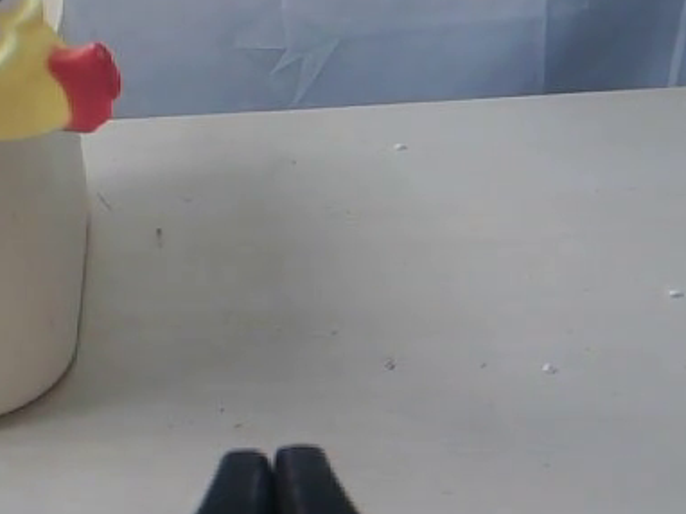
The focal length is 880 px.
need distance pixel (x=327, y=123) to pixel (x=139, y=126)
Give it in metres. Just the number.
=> 0.142
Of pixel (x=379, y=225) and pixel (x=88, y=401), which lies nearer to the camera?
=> pixel (x=88, y=401)
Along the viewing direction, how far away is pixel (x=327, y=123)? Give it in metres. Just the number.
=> 0.657
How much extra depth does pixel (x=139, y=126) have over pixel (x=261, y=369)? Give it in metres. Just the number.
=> 0.238
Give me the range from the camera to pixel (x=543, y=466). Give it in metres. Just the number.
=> 0.369
